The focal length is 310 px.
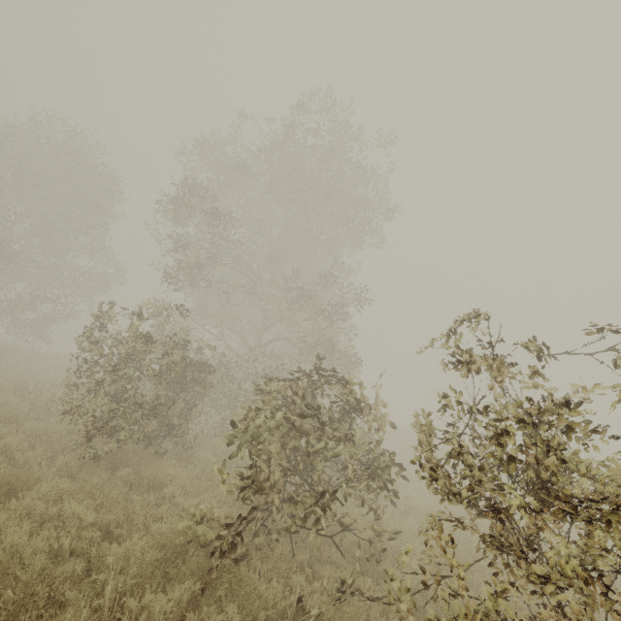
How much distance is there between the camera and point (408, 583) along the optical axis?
7.70ft

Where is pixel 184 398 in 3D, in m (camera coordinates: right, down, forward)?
(-3.63, 2.54, 8.97)

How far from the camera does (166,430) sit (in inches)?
349

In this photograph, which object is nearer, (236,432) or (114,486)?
(236,432)

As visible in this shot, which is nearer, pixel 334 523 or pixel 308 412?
pixel 334 523

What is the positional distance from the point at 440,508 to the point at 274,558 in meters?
6.28

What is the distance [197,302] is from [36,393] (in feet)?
29.1

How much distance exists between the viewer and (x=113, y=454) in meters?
7.75

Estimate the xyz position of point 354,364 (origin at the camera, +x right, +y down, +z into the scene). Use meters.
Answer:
(2.05, 2.51, 14.45)

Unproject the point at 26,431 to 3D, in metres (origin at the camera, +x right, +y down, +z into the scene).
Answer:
(-7.13, 3.03, 7.80)

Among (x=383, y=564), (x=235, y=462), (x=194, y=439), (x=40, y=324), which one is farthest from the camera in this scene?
(x=40, y=324)

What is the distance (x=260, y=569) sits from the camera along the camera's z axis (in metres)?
5.01

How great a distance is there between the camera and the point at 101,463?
23.7ft

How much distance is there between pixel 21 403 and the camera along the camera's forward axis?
9.52 metres

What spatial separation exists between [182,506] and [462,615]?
6.00 m

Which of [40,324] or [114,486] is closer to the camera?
[114,486]

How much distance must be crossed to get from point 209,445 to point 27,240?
63.9ft

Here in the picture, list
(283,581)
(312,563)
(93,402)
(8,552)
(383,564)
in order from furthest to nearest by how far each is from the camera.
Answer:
(93,402), (383,564), (312,563), (283,581), (8,552)

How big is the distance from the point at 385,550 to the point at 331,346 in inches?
313

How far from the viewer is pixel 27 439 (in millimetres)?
7566

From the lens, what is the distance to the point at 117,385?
766cm

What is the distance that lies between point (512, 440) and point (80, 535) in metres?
6.21

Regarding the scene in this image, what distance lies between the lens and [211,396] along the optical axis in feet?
43.9
